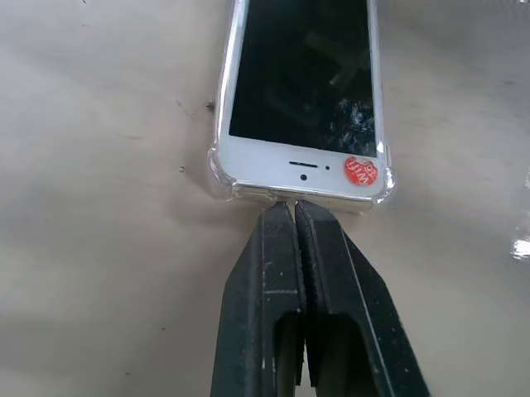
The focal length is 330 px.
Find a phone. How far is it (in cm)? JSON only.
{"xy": [306, 117], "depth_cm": 11.6}
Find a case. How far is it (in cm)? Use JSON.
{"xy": [227, 188], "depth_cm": 10.6}
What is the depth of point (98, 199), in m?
0.103
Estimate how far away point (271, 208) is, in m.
0.095
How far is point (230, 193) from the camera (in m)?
0.106
